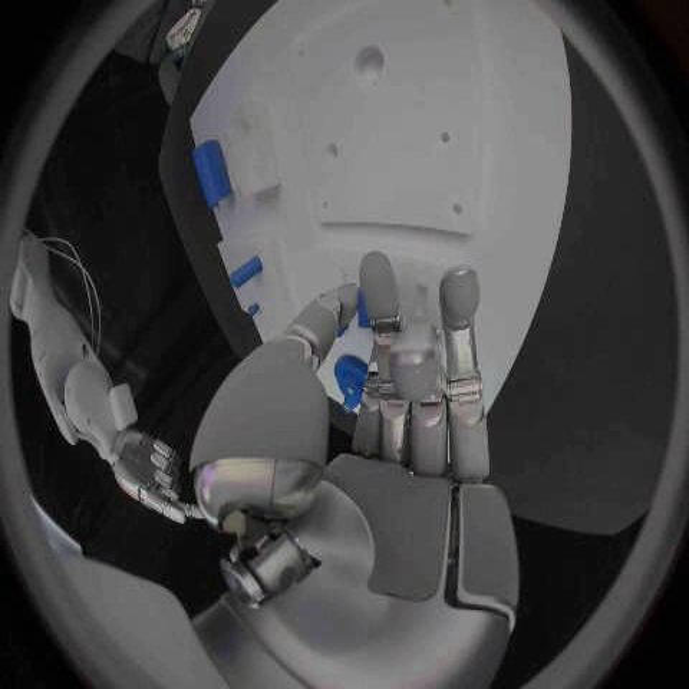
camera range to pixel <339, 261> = 0.150 m
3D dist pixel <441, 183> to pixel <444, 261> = 0.040 m
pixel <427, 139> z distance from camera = 0.076 m
